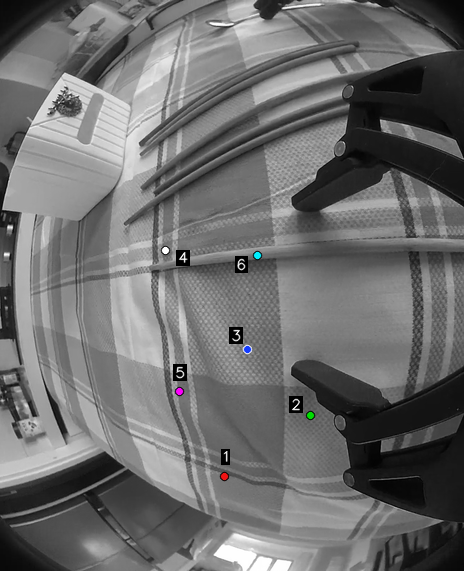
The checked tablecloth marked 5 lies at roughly 6.1 inches from the camera.
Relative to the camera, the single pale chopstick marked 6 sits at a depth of 5.0 inches.
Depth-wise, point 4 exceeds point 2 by 1.9 inches.
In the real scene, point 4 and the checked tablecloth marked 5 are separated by 4.4 inches, point to point.
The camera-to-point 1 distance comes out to 5.5 inches.
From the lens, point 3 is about 5.1 inches away.
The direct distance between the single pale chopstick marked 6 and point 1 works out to 7.3 inches.
